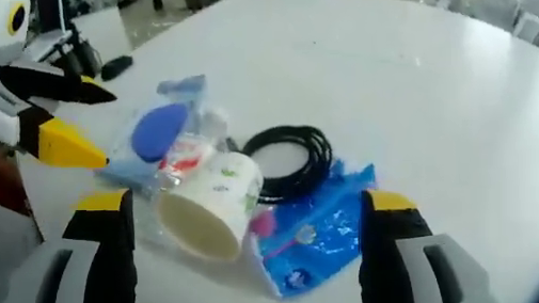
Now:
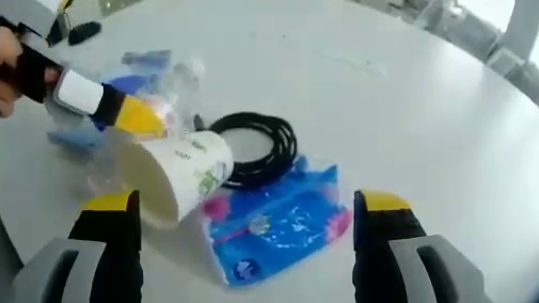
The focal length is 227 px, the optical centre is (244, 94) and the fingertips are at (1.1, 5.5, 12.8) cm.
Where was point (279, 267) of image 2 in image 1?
[329, 272]
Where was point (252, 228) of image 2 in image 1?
[300, 239]
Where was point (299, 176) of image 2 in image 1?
[338, 181]
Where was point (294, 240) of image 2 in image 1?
[341, 244]
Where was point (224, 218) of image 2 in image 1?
[271, 233]
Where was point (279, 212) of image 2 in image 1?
[324, 219]
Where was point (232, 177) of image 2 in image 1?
[269, 193]
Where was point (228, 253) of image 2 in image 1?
[279, 266]
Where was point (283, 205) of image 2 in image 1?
[327, 211]
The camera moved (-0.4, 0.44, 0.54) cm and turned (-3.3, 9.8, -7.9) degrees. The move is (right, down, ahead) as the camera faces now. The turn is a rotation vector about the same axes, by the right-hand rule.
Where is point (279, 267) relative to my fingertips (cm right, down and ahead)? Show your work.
Same point in image 1: (329, 272)
Lens distortion: too large to triangulate
Depth ~ 14.6 cm
Right of the camera ~ 2.8 cm
Down from the camera ~ 14.3 cm
Offset = (right, down, depth) - fingertips = (2.8, 14.3, 14.6) - (1.1, 5.5, 12.8) = (1.7, 8.8, 1.8) cm
Would the fingertips close on that exact spot? no
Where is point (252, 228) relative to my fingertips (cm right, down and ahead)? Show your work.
Same point in image 1: (300, 239)
Lens distortion: too large to triangulate
Depth ~ 16.1 cm
Right of the camera ~ 0.6 cm
Down from the camera ~ 10.9 cm
Offset = (right, down, depth) - fingertips = (0.6, 10.9, 16.1) - (1.1, 5.5, 12.8) = (-0.5, 5.4, 3.3) cm
Would the fingertips close on that exact spot? no
